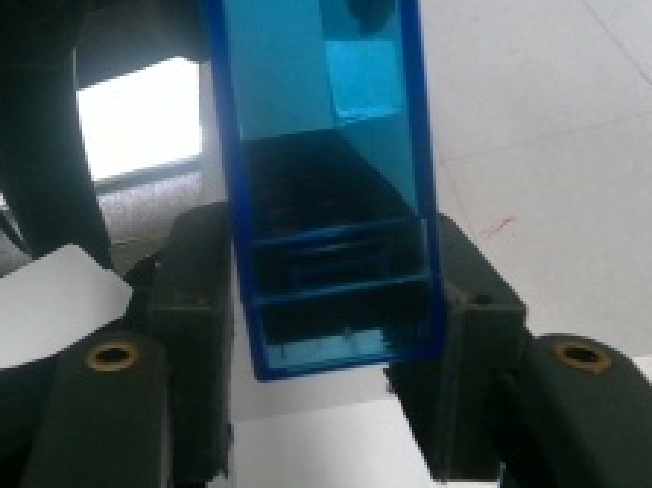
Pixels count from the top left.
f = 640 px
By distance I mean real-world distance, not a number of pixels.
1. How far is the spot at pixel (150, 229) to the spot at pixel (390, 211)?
1.167 meters.
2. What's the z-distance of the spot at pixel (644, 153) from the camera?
0.256 meters.
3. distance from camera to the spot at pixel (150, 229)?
1.196 meters.
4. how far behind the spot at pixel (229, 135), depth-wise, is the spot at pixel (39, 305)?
0.205 meters.
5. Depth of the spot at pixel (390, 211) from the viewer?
0.082 meters.
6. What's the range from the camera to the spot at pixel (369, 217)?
0.082 meters.
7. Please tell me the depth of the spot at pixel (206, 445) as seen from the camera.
0.079 meters.
